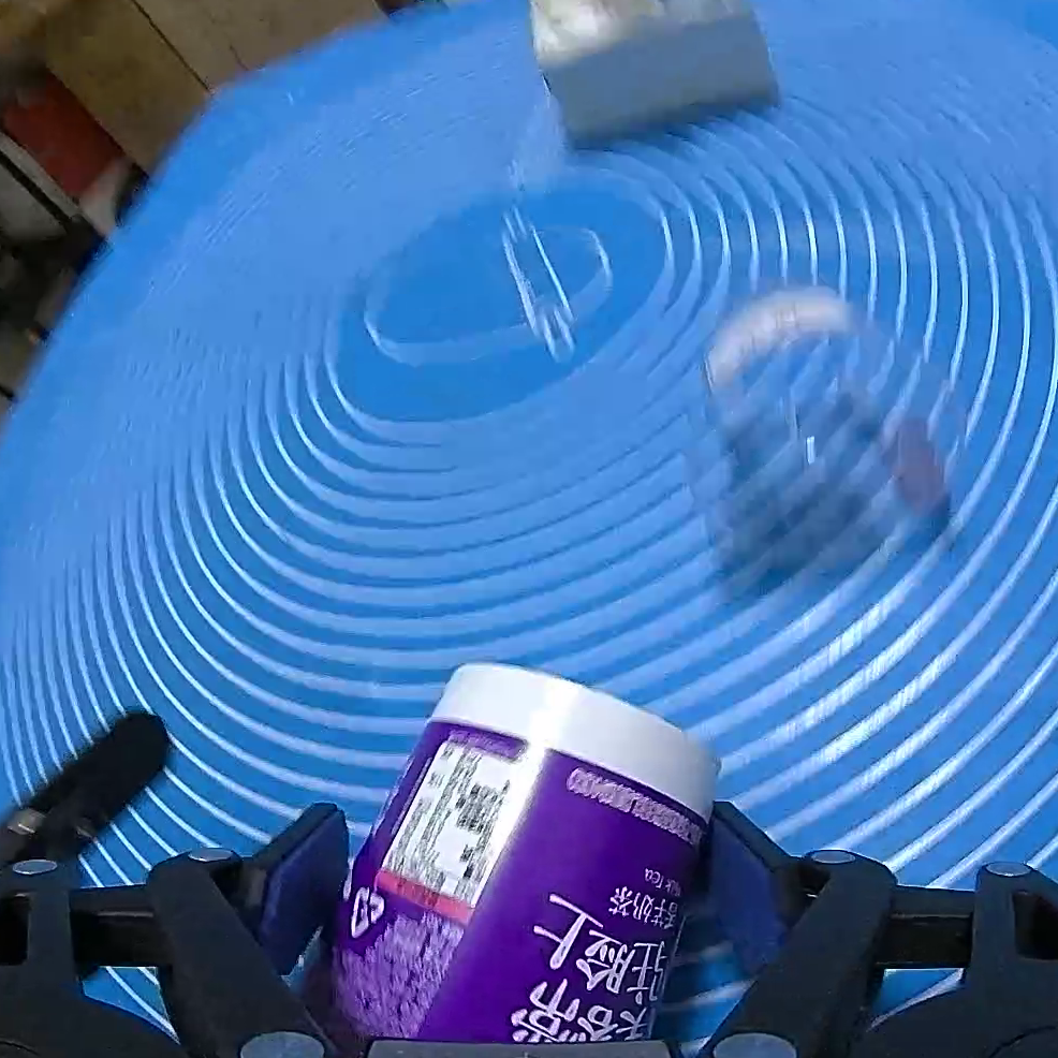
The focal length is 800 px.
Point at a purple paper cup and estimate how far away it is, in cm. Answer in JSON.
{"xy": [524, 872], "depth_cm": 11.5}
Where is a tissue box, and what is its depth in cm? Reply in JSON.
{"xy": [661, 44], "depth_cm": 24.2}
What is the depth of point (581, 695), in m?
0.123
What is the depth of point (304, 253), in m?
0.353
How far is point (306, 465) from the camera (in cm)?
28.7
